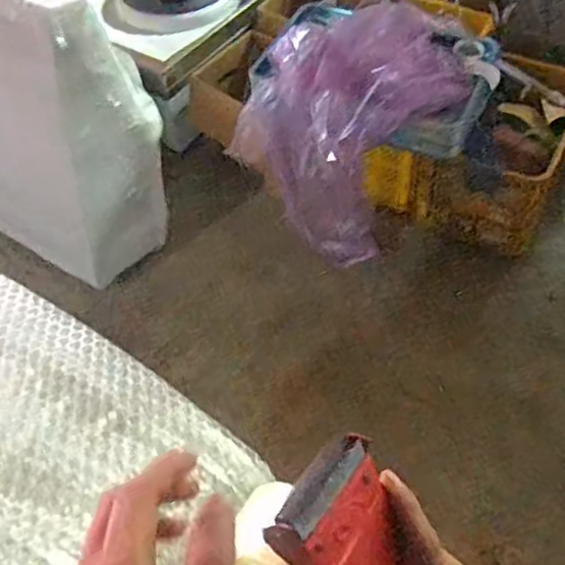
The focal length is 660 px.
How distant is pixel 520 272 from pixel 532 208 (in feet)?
0.589

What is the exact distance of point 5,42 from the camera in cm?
140.3

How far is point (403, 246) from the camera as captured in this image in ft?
6.336

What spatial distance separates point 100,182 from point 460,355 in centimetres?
98.6

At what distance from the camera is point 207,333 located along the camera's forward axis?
5.534ft

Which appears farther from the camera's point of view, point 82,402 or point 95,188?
point 95,188

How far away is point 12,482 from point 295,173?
1.302 metres

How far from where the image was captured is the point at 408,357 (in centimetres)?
168.5

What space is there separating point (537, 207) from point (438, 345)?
0.474m

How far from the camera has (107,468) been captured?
18.72 inches

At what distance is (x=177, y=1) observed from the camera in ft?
6.882

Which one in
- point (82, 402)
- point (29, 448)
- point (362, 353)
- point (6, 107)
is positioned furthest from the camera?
point (362, 353)

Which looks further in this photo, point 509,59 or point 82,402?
point 509,59

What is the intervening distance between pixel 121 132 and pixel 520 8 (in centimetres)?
132.8

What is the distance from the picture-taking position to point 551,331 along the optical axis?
1.644 m

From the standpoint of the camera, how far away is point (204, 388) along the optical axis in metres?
1.650

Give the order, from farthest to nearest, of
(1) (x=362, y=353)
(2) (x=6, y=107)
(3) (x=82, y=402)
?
(1) (x=362, y=353), (2) (x=6, y=107), (3) (x=82, y=402)

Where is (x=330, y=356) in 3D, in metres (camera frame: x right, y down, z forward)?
(0.126, 0.190, 1.720)

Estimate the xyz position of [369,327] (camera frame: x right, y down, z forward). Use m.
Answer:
(0.228, 0.116, 1.728)

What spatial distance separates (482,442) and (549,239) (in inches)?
22.99

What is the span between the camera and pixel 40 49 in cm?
136.5

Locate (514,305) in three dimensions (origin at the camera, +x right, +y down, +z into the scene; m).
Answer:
(0.652, 0.065, 1.827)

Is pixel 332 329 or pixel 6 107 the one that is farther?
pixel 332 329
